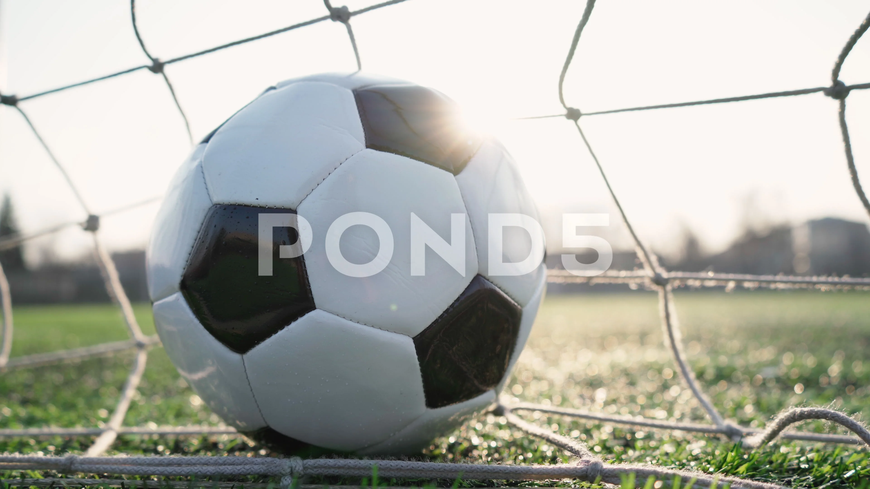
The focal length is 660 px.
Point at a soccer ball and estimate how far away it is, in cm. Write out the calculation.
Pixel: (345, 268)
Endpoints: (151, 292), (540, 244)
Apparent size = √((540 − 151)² + (292 − 244)²) = 392 px
True size ≈ 22.0 cm
Depth = focal length × true size / apparent size = 660 × 22.0 / 392 = 37.0 cm
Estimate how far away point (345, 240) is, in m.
0.351
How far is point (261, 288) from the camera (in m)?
0.356
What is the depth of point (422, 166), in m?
0.377
